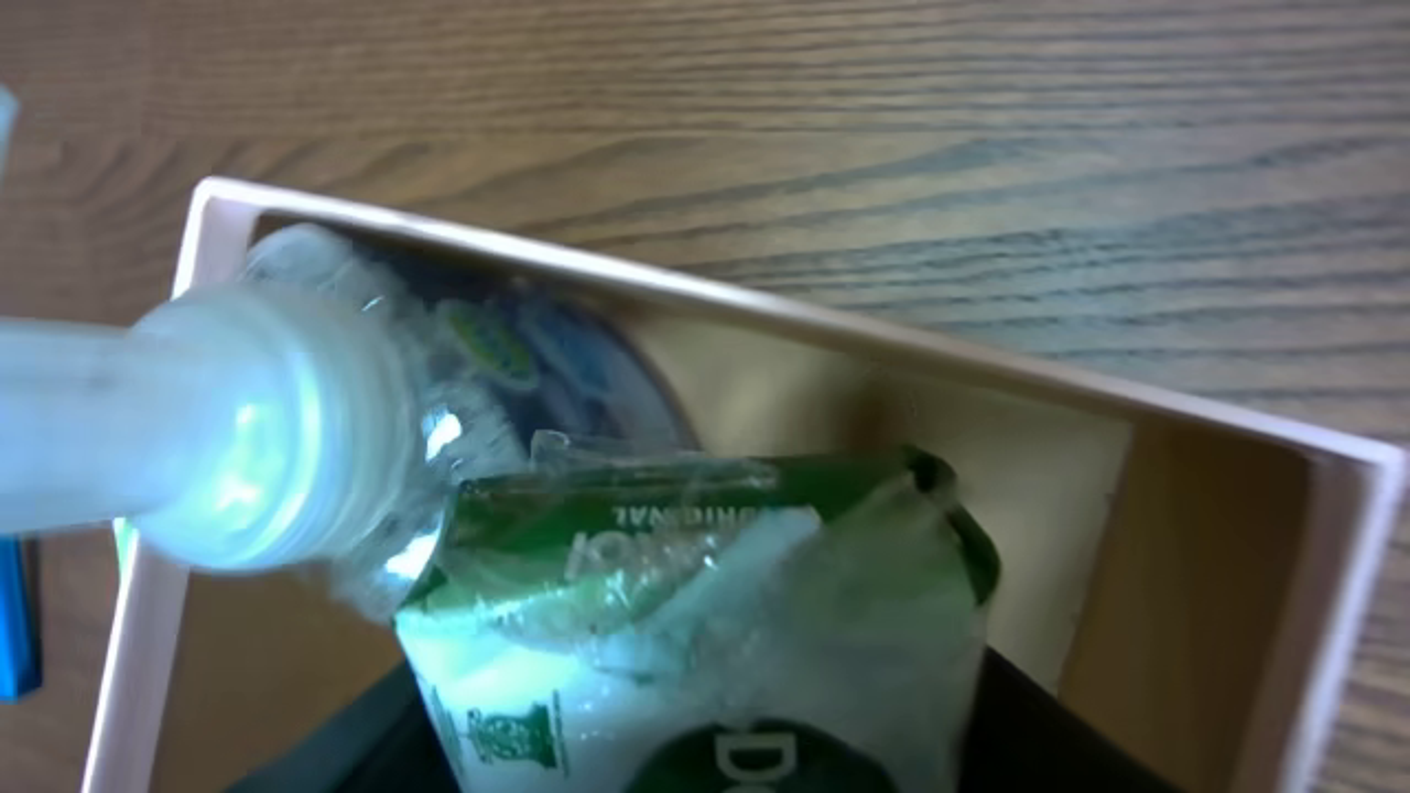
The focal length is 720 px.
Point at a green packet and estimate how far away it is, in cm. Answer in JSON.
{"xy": [692, 620], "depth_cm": 6.4}
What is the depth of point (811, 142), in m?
0.200
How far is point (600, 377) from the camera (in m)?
0.166
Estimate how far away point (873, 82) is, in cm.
19.5
